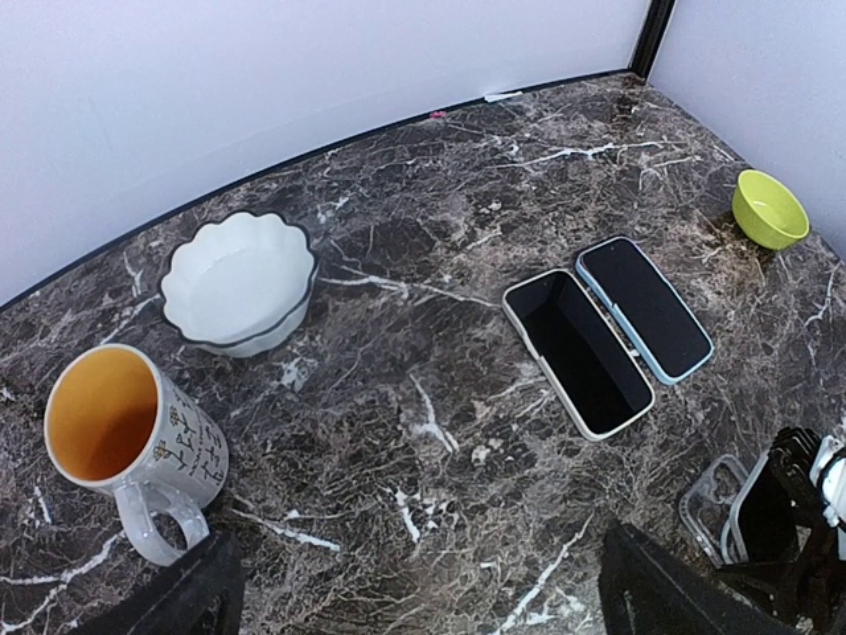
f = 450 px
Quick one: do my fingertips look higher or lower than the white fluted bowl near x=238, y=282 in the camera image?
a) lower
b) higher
a) lower

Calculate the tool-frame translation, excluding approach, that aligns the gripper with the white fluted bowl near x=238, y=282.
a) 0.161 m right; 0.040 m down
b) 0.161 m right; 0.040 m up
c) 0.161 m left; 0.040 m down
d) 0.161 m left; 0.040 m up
c) 0.161 m left; 0.040 m down

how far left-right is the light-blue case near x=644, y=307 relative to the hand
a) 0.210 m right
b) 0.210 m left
a) 0.210 m right

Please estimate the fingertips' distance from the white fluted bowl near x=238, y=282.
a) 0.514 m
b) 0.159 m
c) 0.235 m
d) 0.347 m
d) 0.347 m

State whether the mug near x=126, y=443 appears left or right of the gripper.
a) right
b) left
b) left

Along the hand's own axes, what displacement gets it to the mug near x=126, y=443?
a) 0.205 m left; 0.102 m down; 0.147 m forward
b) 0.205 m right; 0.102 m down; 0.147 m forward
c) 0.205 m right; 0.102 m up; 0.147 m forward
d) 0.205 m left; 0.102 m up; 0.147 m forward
a) 0.205 m left; 0.102 m down; 0.147 m forward

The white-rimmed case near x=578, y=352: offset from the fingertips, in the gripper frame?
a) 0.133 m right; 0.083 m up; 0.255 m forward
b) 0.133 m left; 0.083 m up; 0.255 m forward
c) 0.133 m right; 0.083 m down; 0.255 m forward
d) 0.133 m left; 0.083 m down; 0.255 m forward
c) 0.133 m right; 0.083 m down; 0.255 m forward

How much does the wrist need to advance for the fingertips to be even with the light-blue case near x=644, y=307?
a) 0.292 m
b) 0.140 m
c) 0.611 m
a) 0.292 m

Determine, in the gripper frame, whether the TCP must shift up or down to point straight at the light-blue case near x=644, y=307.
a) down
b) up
a) down

